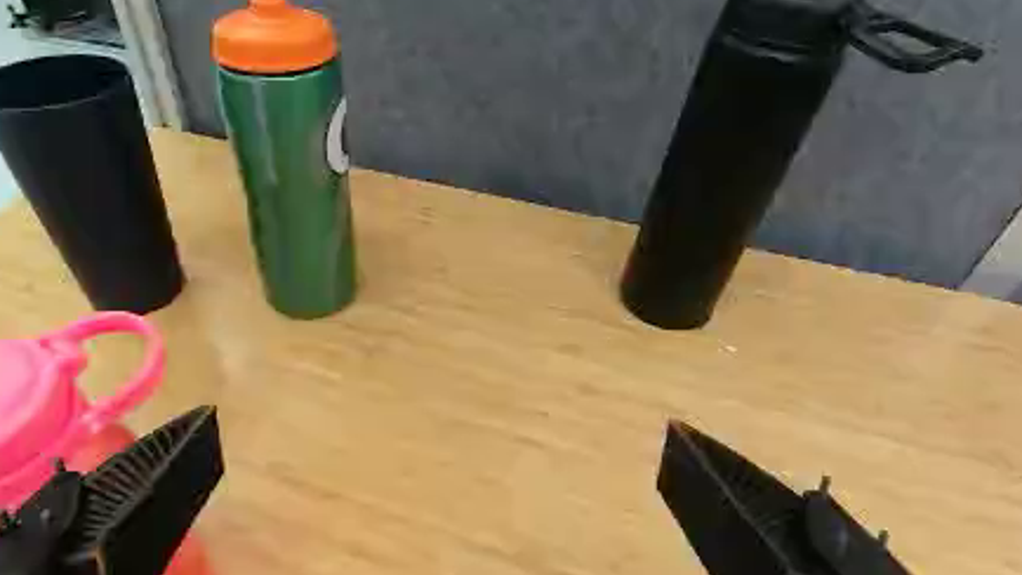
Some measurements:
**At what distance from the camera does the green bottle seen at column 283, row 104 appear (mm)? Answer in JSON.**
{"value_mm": 324}

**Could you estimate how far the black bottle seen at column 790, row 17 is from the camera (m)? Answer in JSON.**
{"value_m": 0.292}

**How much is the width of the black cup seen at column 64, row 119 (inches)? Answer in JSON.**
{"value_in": 3.1}

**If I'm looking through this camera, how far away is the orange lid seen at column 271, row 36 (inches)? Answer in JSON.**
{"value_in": 12.2}

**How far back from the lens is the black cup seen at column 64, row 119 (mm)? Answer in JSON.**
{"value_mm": 322}

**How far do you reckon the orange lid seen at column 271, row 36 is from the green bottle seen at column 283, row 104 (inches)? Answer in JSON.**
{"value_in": 1.4}

